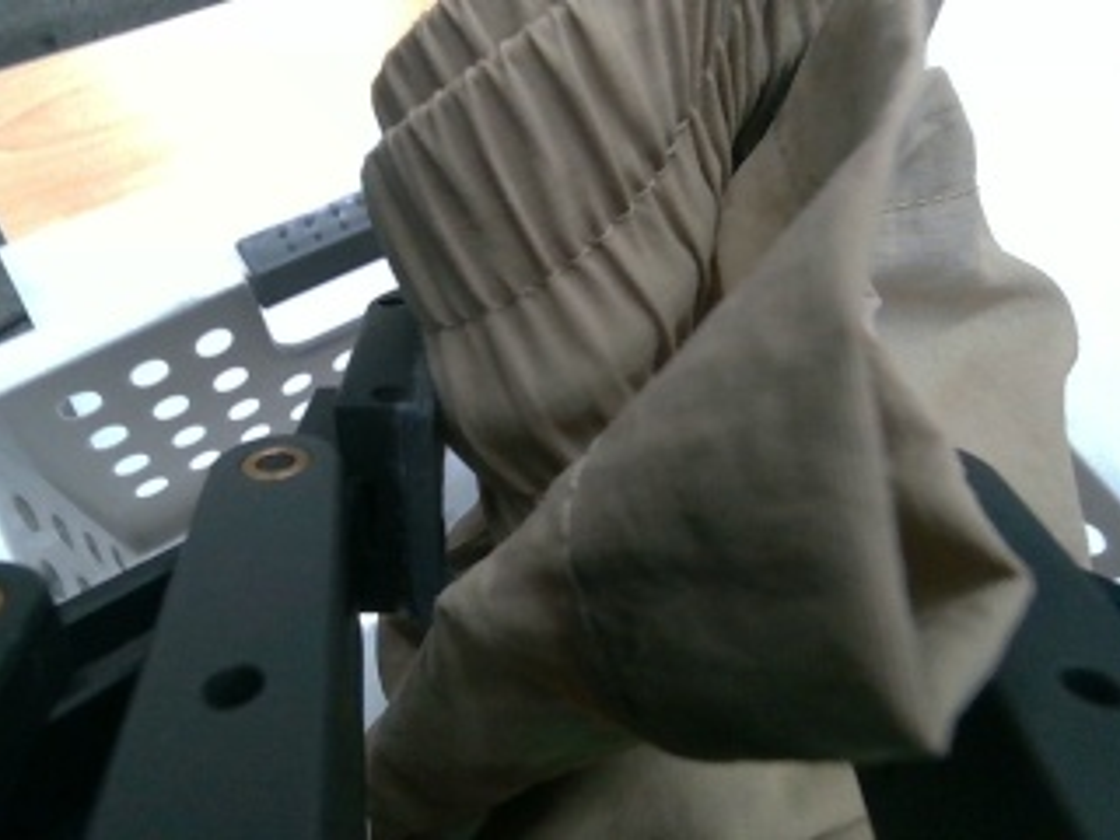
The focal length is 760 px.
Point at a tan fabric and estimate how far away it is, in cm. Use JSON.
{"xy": [715, 579], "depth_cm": 6.0}
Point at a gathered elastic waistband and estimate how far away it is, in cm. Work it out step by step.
Position in the image: (593, 225)
Endpoints: (369, 164), (729, 164)
Apparent size = 729 - 369 = 360 px
Real size ~ 4.1 cm
Distance = focal length * real size / apparent size = 760 * 4.1 / 360 = 8.7 cm
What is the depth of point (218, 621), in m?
0.058
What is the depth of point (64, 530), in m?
0.172
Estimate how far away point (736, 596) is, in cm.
5.9
